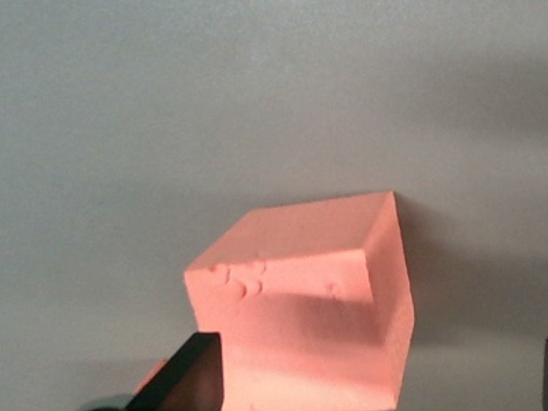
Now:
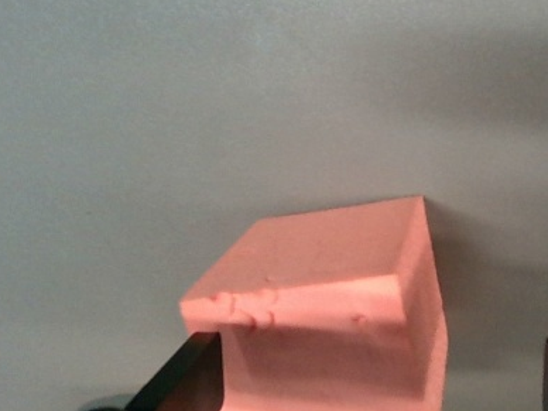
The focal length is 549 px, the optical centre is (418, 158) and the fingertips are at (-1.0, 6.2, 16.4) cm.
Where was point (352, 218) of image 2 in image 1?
[331, 207]
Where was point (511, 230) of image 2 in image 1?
[472, 222]
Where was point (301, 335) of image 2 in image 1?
[284, 300]
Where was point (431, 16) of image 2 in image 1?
[401, 37]
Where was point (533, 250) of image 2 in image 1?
[489, 239]
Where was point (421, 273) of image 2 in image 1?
[388, 253]
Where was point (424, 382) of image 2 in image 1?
[387, 341]
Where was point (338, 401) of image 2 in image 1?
[314, 358]
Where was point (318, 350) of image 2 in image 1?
[298, 312]
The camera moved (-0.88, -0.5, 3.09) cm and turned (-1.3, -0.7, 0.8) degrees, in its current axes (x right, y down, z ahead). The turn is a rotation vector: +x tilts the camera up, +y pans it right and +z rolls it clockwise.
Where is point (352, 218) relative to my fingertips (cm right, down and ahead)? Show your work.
Same point in image 1: (331, 207)
Lens distortion: small
Corrected for the turn = (331, 207) rotated by (1.3, 0.7, -0.8) degrees = (339, 196)
Parallax in y = 196 - 218 = -22 px
Pixels from centre = 196 - 158 = 38 px
Depth = (focal length · move down - pixels from centre · move ahead) / parallax = (549 · (-0.5) - 38 · 3.09) / (-22) = (-274.5 - 117.42) / (-22) = -391.92 / (-22) = 17.8 cm
Right of the camera = (x - centre x) · depth / focal length = (352 - 418) · 17.8 / 549 = -2.1 cm
Down from the camera = (y - centre y) · depth / focal length = (218 - 158) · 17.8 / 549 = 1.9 cm
From the fingertips = (right, down, depth) - fingertips = (-2.1, 1.9, 17.8) - (-1.0, 6.2, 16.4) = (-1.1, -4.3, 1.4) cm
Would closing now pinch that exact spot? no
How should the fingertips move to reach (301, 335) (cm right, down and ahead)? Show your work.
Same point in image 1: (284, 300)
Lens distortion: small
Corrected for the turn = (284, 300) rotated by (1.3, 0.7, -0.8) degrees = (294, 288)
Parallax in y = 288 - 335 = -47 px
Pixels from centre = 288 - 158 = 130 px
Depth = (focal length · move down - pixels from centre · move ahead) / parallax = (549 · (-0.5) - 130 · 3.09) / (-47) = (-274.5 - 401.7) / (-47) = -676.2 / (-47) = 14.4 cm
Right of the camera = (x - centre x) · depth / focal length = (301 - 418) · 14.4 / 549 = -3.1 cm
Down from the camera = (y - centre y) · depth / focal length = (335 - 158) · 14.4 / 549 = 4.6 cm
From the fingertips = (right, down, depth) - fingertips = (-3.1, 4.6, 14.4) - (-1.0, 6.2, 16.4) = (-2.1, -1.6, -2.0) cm
Would closing now pinch that exact spot? maybe
